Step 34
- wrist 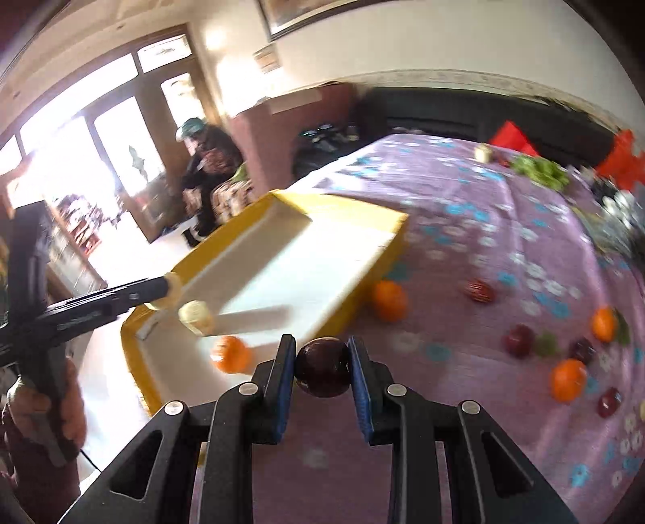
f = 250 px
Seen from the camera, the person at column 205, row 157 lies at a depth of 70.3 in.
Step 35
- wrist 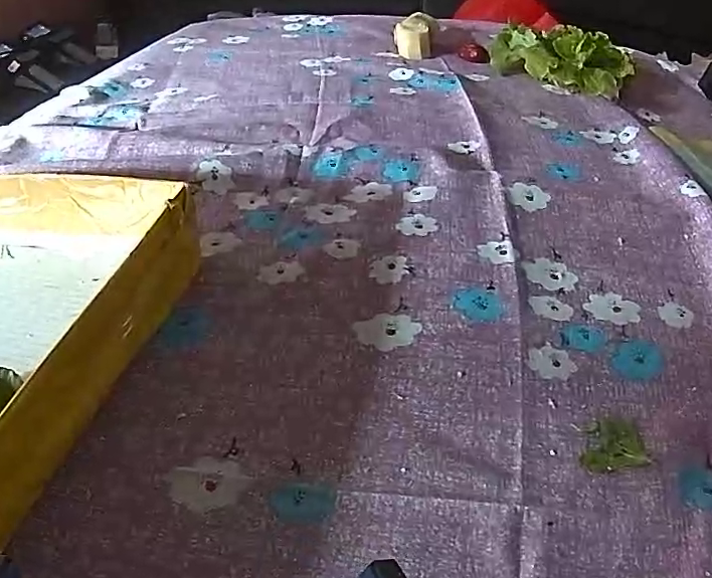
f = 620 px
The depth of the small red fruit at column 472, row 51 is 21.0 in.
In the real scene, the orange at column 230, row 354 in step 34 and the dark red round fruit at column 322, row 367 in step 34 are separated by 4.9 in, point to point.
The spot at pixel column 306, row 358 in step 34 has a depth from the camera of 4.2 in.
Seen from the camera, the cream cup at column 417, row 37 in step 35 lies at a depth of 21.0 in.
